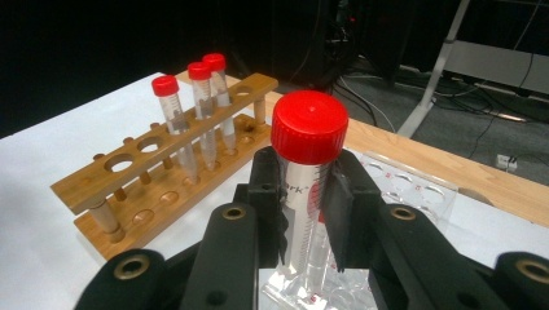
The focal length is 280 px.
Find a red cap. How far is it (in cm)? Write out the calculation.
Pixel: (310, 113)
Opposite edges: (272, 123), (346, 131)
Apparent size = sqrt((346 - 272)^2 + (131 - 123)^2) = 74 px
Actual size ≈ 1.7 cm
Distance = focal length * actual size / apparent size = 280 * 1.7 / 74 = 6.4 cm
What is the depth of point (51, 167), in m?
0.345
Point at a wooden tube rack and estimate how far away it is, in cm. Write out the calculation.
Pixel: (130, 202)
Opposite edges: (78, 228), (263, 105)
Apparent size = sqrt((263 - 78)^2 + (228 - 105)^2) = 222 px
Actual size ≈ 23.1 cm
Distance = focal length * actual size / apparent size = 280 * 23.1 / 222 = 29.1 cm
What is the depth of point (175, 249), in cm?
26.1
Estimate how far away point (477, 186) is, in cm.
34.6
